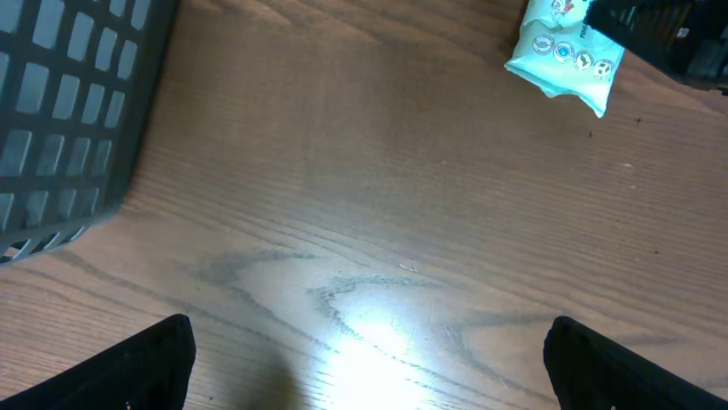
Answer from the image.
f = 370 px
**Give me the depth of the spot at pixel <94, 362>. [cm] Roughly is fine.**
7 centimetres.

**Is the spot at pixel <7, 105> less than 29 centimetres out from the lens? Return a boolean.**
True

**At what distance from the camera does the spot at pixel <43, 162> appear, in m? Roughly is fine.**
0.21 metres.

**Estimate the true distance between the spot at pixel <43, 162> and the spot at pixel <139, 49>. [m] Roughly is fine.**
0.11 metres.

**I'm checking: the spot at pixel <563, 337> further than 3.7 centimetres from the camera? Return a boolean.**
True

